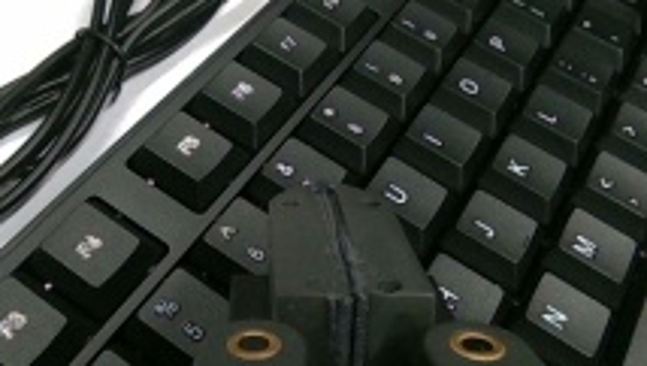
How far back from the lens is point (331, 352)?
7.6cm

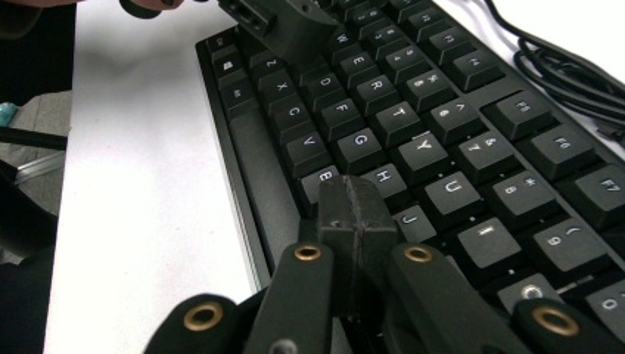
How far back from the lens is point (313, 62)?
15.8cm

